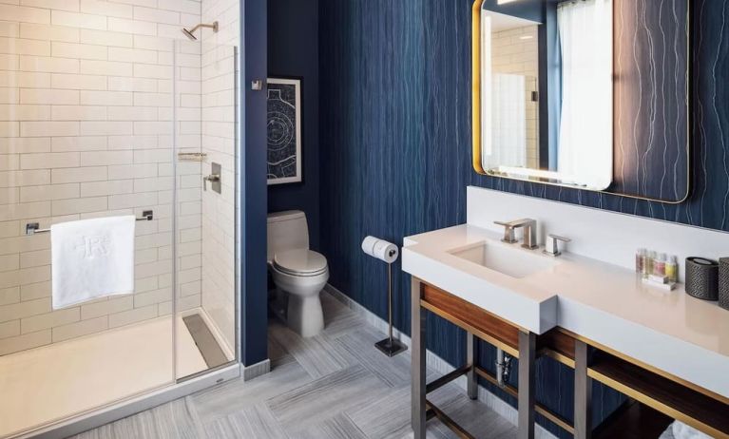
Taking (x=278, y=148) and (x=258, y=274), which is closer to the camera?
(x=258, y=274)

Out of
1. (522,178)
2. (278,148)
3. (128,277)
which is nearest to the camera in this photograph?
(522,178)

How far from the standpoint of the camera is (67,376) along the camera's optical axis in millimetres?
2404

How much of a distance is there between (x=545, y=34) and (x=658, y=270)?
3.33ft

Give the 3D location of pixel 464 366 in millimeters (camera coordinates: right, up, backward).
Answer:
(508, -748, -2283)

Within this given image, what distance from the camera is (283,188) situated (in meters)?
3.52

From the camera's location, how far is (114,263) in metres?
2.29

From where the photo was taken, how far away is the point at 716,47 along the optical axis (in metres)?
1.35

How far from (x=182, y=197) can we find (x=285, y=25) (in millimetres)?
1700

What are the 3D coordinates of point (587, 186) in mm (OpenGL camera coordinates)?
(847, 124, -1699)

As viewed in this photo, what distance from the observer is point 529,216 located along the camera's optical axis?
6.29 ft

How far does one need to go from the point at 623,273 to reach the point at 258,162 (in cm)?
179

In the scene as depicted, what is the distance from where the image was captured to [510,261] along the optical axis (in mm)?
1865

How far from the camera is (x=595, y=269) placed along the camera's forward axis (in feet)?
5.22

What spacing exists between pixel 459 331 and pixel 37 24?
2.97m

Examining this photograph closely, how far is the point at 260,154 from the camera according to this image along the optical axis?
244 centimetres

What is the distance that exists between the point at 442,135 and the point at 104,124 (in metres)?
1.85

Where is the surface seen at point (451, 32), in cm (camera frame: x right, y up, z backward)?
(44, 94, -226)

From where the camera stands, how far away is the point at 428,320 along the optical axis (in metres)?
2.59

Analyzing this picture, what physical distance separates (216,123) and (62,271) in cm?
108

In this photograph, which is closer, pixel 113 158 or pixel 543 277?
pixel 543 277

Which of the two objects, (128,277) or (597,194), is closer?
(597,194)

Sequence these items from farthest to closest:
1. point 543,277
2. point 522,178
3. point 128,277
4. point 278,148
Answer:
point 278,148 > point 128,277 > point 522,178 > point 543,277
